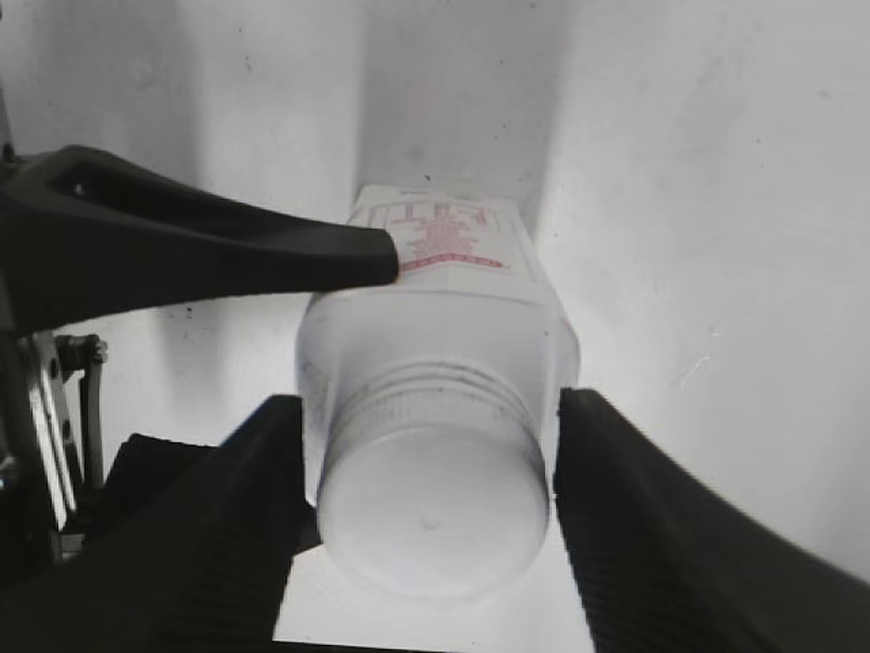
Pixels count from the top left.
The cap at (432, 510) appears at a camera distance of 107 millimetres.
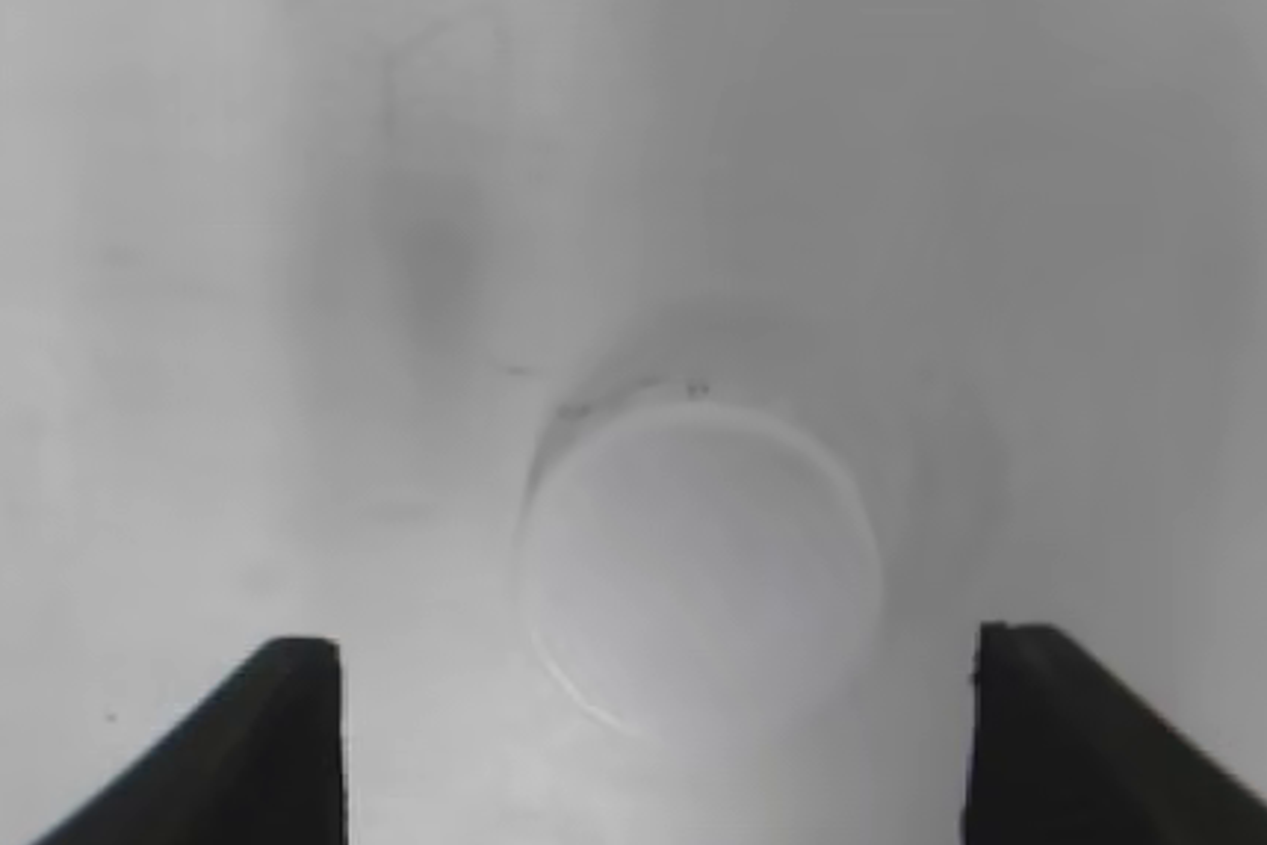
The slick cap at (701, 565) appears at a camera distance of 159 millimetres.
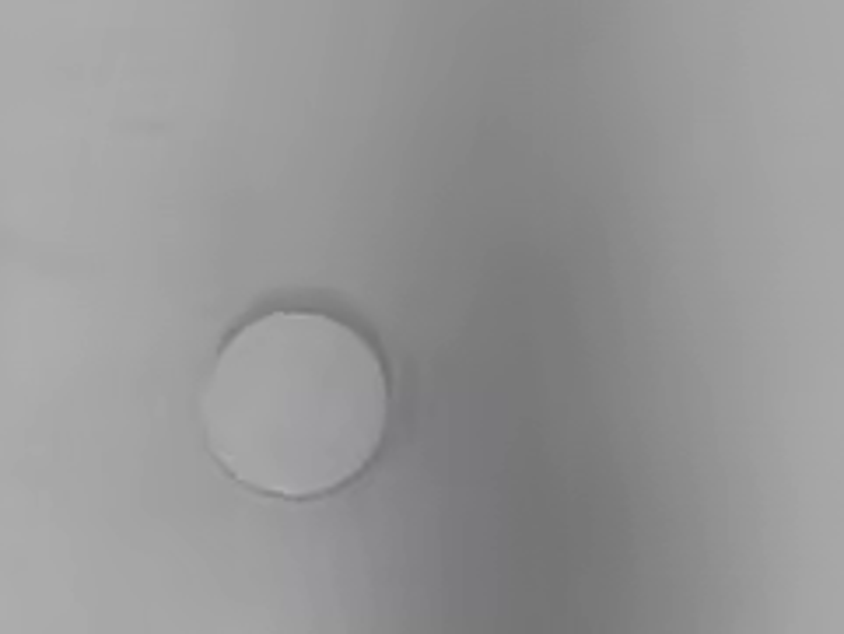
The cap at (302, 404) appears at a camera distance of 360 millimetres.
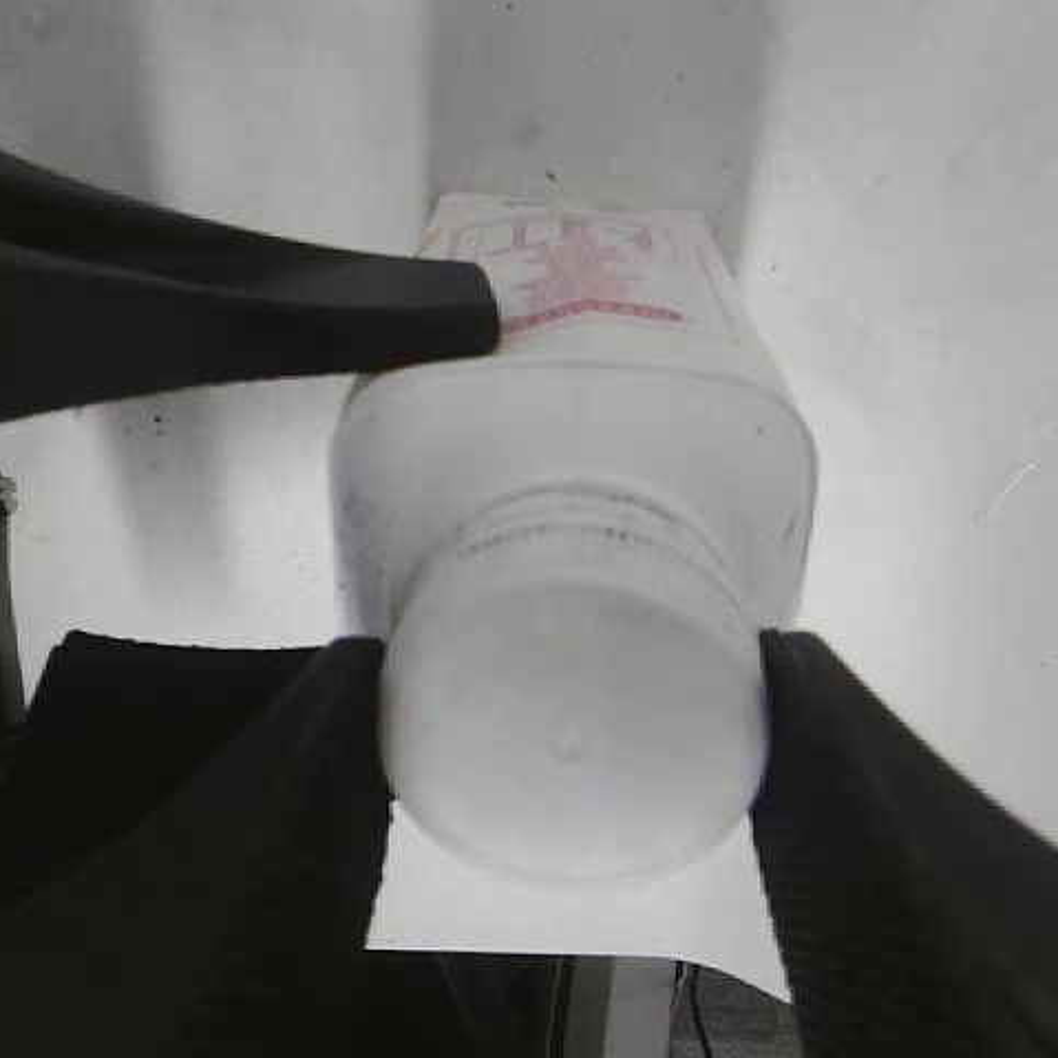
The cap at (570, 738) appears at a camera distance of 102 millimetres.
